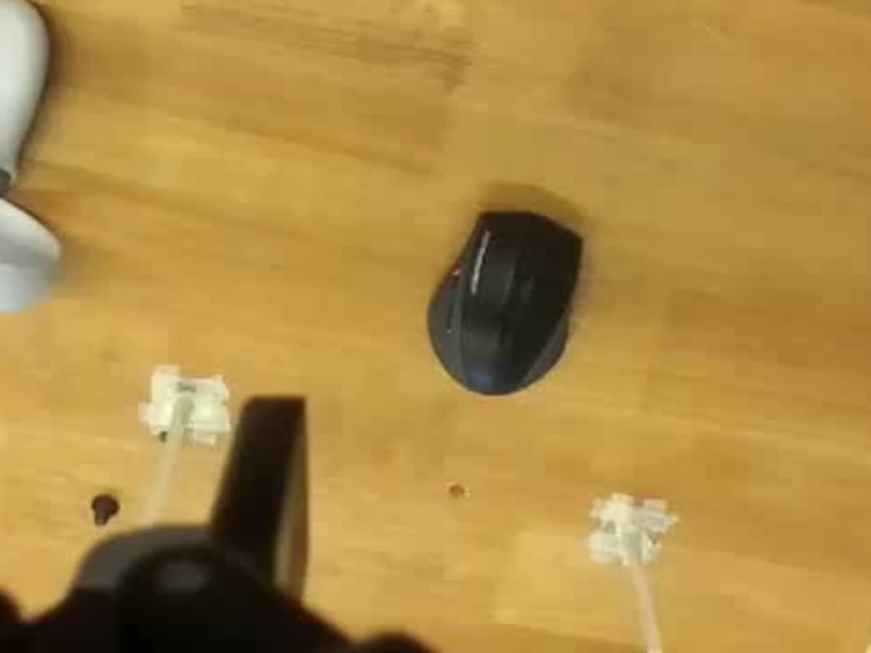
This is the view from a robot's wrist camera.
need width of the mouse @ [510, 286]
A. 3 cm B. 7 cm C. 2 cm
B. 7 cm
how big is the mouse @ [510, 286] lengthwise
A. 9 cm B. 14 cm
A. 9 cm
